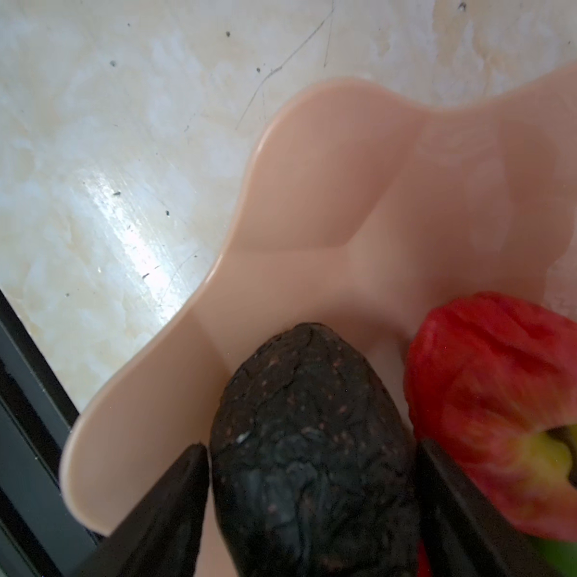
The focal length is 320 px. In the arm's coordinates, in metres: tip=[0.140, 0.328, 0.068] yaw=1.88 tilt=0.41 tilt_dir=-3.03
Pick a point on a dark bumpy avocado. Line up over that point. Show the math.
Dark bumpy avocado: at (325, 523)
Going straight down, the gripper lands at: (306, 458)
Error right in the picture ≈ 0.001 m
Error up in the picture ≈ 0.007 m, ignoring height (the point only appears below the landing spot because of the viewpoint)
Picture right, in the arm's axes = (cos(yaw), sin(yaw)) = (cos(1.88), sin(1.88)) = (-0.304, 0.953)
Picture up, in the arm's axes = (-sin(yaw), cos(yaw)) = (-0.953, -0.304)
Move = error right × picture right + error up × picture up = 0.001 × (-0.304, 0.953) + 0.007 × (-0.953, -0.304) = (-0.007, -0.001) m
Target = tip + move = (0.140, 0.328) + (-0.007, -0.001) = (0.133, 0.327) m
Length of the move = √((-0.007)² + (-0.001)²) = 0.007 m
Lined up to begin with (within 0.02 m)? 0.007 < 0.02, so yes
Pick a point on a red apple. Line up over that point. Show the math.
Red apple: at (530, 397)
Going straight down, the gripper lands at: (306, 458)
Error right in the picture ≈ 0.060 m
Error up in the picture ≈ 0.019 m
Picture right, in the arm's axes = (cos(yaw), sin(yaw)) = (cos(1.88), sin(1.88)) = (-0.304, 0.953)
Picture up, in the arm's axes = (-sin(yaw), cos(yaw)) = (-0.953, -0.304)
Move = error right × picture right + error up × picture up = 0.060 × (-0.304, 0.953) + 0.019 × (-0.953, -0.304) = (-0.036, 0.051) m
Target = tip + move = (0.140, 0.328) + (-0.036, 0.051) = (0.104, 0.379) m
Length of the move = √((-0.036)² + 0.051²) = 0.062 m
Lined up to begin with (within 0.02 m)? 0.062 ≥ 0.02, so no
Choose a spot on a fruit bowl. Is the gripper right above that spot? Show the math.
Fruit bowl: at (543, 195)
Going straight down, the gripper lands at: (306, 458)
Error right in the picture ≈ 0.088 m
Error up in the picture ≈ 0.076 m
Picture right, in the arm's axes = (cos(yaw), sin(yaw)) = (cos(1.88), sin(1.88)) = (-0.304, 0.953)
Picture up, in the arm's axes = (-sin(yaw), cos(yaw)) = (-0.953, -0.304)
Move = error right × picture right + error up × picture up = 0.088 × (-0.304, 0.953) + 0.076 × (-0.953, -0.304) = (-0.099, 0.061) m
Target = tip + move = (0.140, 0.328) + (-0.099, 0.061) = (0.041, 0.389) m
Length of the move = √((-0.099)² + 0.061²) = 0.116 m
Lined up (within 0.02 m)? 0.116 ≥ 0.02, so no
